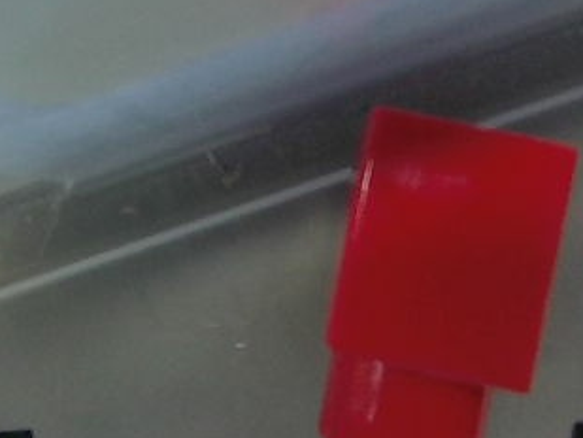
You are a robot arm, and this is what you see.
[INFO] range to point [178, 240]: 7 inches
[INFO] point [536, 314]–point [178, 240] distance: 3 inches
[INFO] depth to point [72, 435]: 7 inches
